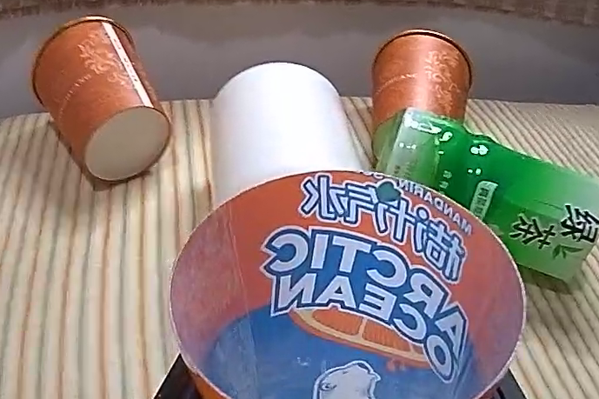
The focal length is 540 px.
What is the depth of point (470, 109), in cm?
41.7
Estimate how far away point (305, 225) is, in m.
0.122
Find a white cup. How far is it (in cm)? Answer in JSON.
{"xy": [280, 136], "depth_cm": 22.4}
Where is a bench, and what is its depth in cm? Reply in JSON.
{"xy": [58, 289], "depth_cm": 22.4}
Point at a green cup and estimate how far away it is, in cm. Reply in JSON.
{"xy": [497, 202], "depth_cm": 25.1}
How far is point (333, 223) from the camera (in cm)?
12.3
